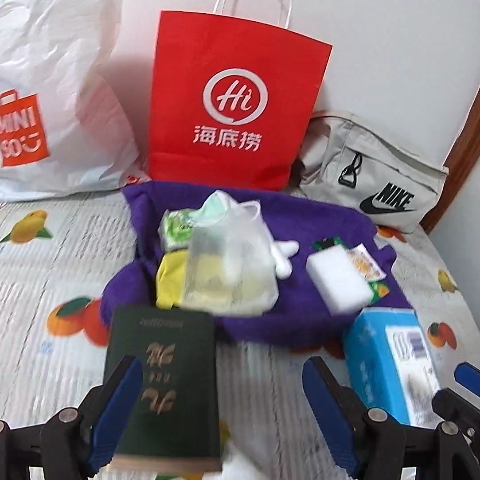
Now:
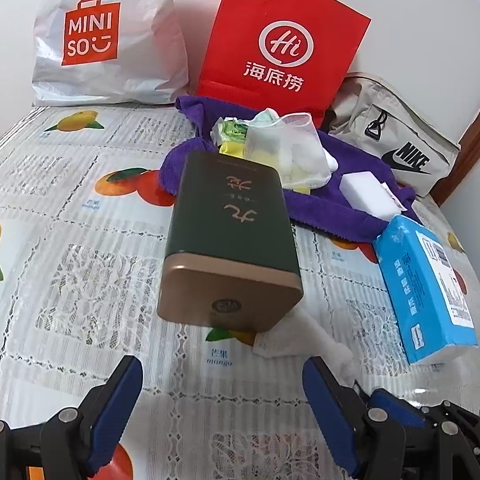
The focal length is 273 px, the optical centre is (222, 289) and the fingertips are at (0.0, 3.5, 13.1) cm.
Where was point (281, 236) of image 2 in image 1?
[200, 417]
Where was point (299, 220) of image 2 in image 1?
[252, 339]
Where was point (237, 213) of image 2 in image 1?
[155, 400]
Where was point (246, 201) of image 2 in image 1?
[165, 383]
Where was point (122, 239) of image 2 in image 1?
[75, 390]
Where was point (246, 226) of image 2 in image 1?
[163, 416]
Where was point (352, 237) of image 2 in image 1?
[312, 342]
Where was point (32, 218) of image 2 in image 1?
out of view
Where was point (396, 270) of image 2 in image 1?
[361, 373]
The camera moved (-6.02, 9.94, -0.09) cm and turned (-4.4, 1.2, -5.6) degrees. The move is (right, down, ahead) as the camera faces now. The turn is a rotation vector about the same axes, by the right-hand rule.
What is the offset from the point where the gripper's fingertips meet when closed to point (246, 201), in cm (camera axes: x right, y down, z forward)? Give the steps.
Same point in image 1: (165, 383)
Lens distortion: small
Corrected for the turn = (165, 383) rotated by (4.4, -1.2, 5.6) degrees = (153, 354)
Shift in y = 354 - 201 = 153 px
Pixels from centre = 354 - 289 = 65 px
Depth = (focal length * move down - pixels from centre * move ahead) / shift = (273 * 9.94 - 65 * (-0.09)) / 153 = (2713.62 - (-5.85)) / 153 = 2719.47 / 153 = 17.8 cm
Right of the camera: about 1.6 cm
Down from the camera: about -6.0 cm
From the fingertips = (right, down, depth) - fingertips = (1.6, -6.0, 17.8) - (0.0, 3.5, 13.1) = (1.6, -9.5, 4.7) cm
Would the fingertips close on that exact spot? no
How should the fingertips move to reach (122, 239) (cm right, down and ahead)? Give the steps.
Same point in image 1: (75, 390)
Lens distortion: too large to triangulate
Depth by eye: about 20.5 cm
Right of the camera: about -8.0 cm
Down from the camera: about -4.0 cm
From the fingertips = (right, down, depth) - fingertips = (-8.0, -4.0, 20.5) - (0.0, 3.5, 13.1) = (-8.0, -7.5, 7.4) cm
Would the fingertips close on that exact spot? no
